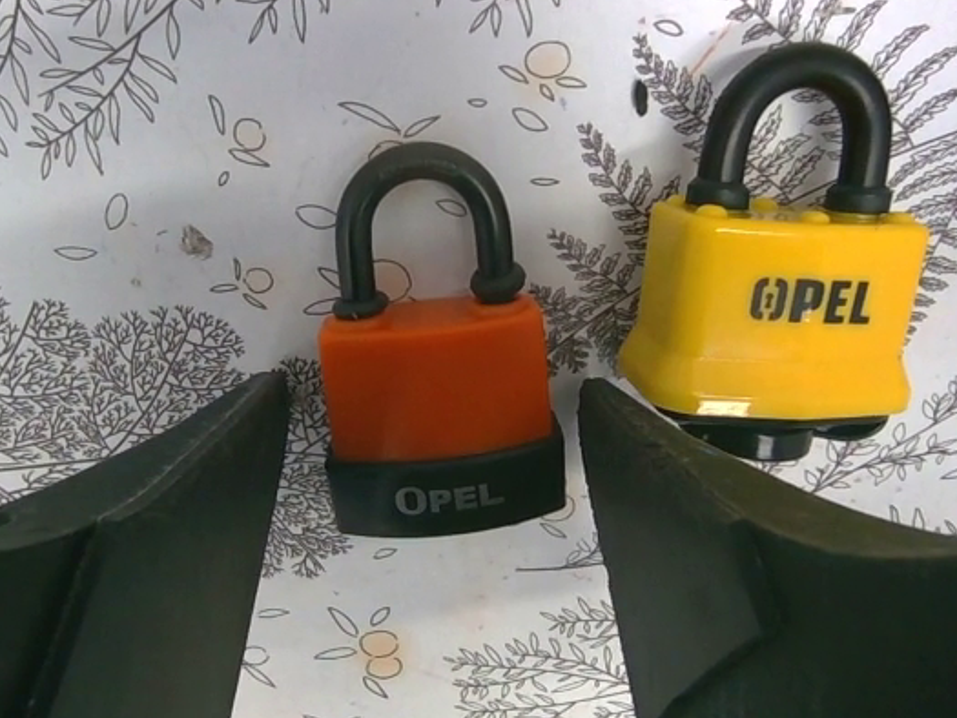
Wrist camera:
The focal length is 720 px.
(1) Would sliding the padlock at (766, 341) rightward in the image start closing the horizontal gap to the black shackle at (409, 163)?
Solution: no
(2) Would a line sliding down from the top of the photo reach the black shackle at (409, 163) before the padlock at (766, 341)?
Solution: yes
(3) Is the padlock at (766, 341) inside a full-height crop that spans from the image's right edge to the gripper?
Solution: yes
